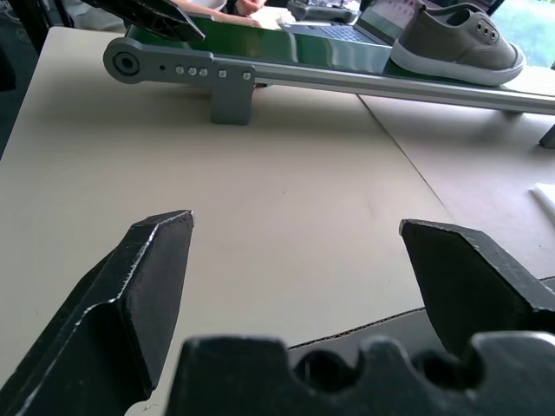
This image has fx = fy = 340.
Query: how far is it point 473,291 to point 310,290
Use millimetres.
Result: 177 millimetres
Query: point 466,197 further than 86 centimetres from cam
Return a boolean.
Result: False
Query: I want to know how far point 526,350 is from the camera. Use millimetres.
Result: 49 millimetres
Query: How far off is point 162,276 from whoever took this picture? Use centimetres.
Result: 7.6 centimetres
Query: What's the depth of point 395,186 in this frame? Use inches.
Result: 14.1 inches
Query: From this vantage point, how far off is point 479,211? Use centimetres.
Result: 35.0 centimetres
